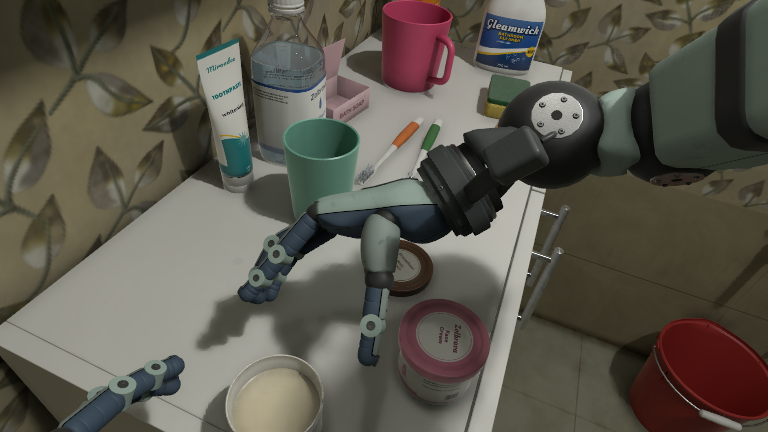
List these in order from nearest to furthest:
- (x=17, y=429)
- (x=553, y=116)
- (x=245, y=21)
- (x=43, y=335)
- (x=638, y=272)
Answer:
(x=553, y=116)
(x=43, y=335)
(x=17, y=429)
(x=245, y=21)
(x=638, y=272)

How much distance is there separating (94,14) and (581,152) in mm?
387

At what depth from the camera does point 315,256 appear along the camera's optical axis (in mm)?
464

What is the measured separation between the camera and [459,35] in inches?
42.50

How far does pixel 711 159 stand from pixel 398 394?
0.874 ft

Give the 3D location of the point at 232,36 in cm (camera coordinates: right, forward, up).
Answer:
(-17.8, 53.4, 21.1)

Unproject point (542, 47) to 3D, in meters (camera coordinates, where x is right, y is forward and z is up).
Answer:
(0.358, 1.025, 0.381)

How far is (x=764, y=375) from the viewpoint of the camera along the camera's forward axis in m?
1.166

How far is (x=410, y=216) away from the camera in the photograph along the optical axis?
0.946 feet

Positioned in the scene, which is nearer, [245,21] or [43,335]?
[43,335]

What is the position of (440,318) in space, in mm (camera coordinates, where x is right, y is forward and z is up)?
(45, 359, -81)

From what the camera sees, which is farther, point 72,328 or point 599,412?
point 599,412

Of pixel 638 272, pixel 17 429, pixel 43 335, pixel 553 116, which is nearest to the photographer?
pixel 553 116

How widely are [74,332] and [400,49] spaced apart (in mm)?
555

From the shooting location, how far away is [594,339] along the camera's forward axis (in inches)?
58.95

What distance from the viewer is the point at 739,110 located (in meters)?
0.193

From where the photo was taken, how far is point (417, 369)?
32.8 centimetres

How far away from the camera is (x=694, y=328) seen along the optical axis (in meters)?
1.273

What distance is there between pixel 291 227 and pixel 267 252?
3.4cm

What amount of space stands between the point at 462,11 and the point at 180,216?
831 mm

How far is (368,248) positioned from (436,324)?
10.9 centimetres

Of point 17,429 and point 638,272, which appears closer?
point 17,429

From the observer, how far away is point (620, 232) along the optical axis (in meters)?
1.230
